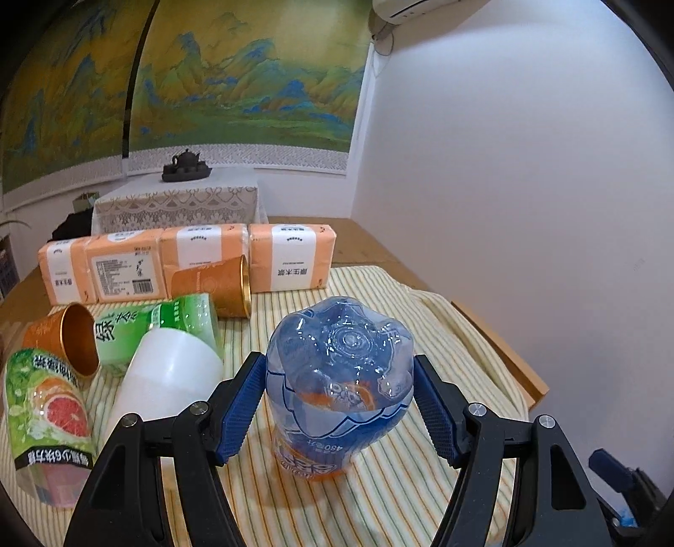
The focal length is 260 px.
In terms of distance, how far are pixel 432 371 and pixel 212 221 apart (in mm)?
975

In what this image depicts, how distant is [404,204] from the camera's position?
4.170 feet

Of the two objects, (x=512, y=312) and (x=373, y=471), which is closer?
(x=373, y=471)

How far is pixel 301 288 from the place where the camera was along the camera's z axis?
0.36 m

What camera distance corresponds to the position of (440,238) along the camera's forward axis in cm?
104.2

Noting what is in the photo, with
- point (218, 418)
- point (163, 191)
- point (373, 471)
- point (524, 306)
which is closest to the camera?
point (218, 418)

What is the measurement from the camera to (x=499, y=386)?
270mm

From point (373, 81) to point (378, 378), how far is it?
1.91m

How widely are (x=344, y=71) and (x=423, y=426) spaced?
1865 mm

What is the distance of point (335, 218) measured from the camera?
1822mm

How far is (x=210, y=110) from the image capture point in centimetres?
115.2

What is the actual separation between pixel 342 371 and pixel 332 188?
1768 mm

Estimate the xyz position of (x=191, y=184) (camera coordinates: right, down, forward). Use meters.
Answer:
(-0.604, -0.419, 0.881)

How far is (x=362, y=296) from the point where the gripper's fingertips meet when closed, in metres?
0.24

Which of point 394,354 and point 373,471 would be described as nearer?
point 394,354

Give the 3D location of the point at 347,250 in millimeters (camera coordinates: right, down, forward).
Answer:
(48, -188, 1358)

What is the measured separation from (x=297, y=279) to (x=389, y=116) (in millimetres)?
1423

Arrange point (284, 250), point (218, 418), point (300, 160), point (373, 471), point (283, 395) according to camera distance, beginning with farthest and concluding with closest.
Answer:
point (300, 160) > point (284, 250) > point (373, 471) > point (283, 395) > point (218, 418)

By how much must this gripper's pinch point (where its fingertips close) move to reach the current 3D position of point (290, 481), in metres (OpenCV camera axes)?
(-0.034, 0.105, 0.014)

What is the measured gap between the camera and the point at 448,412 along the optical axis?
73 millimetres

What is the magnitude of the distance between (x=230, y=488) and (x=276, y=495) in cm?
3.3

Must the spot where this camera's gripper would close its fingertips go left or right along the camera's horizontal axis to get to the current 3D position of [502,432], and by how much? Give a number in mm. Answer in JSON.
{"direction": "right", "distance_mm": 50}

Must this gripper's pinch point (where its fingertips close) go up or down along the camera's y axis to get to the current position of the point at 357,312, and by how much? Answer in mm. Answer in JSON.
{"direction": "up", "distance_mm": 23}

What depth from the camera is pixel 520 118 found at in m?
0.57

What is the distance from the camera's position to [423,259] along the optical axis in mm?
1167

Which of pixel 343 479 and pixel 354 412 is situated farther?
pixel 343 479

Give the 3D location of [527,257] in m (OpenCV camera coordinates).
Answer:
(0.596, -0.090, 0.657)
